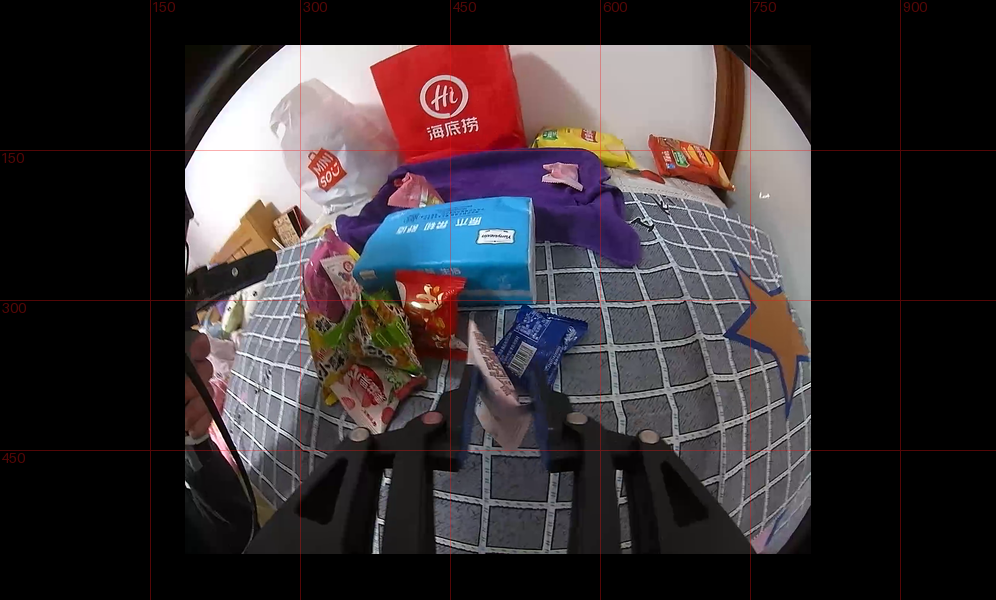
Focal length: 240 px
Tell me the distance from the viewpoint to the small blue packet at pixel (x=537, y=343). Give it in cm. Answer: 16.5 cm
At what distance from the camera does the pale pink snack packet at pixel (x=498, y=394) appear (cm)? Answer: 9.7 cm
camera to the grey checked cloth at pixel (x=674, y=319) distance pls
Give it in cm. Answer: 16.8 cm
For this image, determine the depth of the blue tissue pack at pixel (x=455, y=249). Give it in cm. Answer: 16.8 cm
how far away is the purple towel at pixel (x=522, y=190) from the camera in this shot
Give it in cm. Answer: 30.1 cm
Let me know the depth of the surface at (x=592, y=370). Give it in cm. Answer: 16.1 cm
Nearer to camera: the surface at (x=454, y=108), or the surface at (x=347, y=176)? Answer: the surface at (x=454, y=108)
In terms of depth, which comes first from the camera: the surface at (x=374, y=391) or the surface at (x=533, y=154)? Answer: the surface at (x=374, y=391)
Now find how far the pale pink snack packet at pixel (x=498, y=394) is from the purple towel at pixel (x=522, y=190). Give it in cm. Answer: 28.7 cm
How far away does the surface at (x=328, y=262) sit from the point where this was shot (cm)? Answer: 19.1 cm
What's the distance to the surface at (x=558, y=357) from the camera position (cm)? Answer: 16.0 cm
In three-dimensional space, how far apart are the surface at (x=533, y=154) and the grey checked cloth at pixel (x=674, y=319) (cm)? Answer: 32.5 cm
